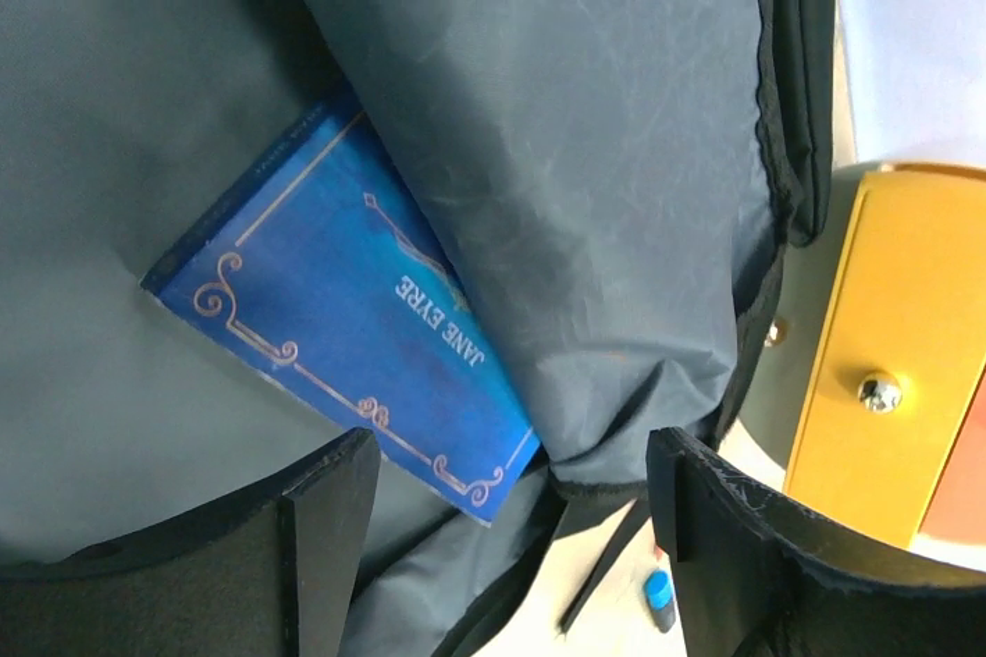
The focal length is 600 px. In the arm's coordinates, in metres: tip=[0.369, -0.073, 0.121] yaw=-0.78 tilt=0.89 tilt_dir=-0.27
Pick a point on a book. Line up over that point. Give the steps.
Book: at (306, 274)
Going straight down, the gripper lands at: (374, 359)
Gap right in the image ≈ -0.016 m
Gap up in the image ≈ 0.030 m
Image right, in the arm's axes = (cos(yaw), sin(yaw)) = (cos(-0.78), sin(-0.78)) = (0.711, -0.703)
Image up, in the arm's axes = (-sin(yaw), cos(yaw)) = (0.703, 0.711)
Move = gap right × image right + gap up × image up = -0.016 × (0.711, -0.703) + 0.030 × (0.703, 0.711) = (0.010, 0.033) m
Goal = tip + move = (0.369, -0.073) + (0.010, 0.033) = (0.379, -0.040) m
Length of the move = √(0.010² + 0.033²) = 0.034 m
Lined up before moving (within 0.02 m)? 0.034 ≥ 0.02, so no
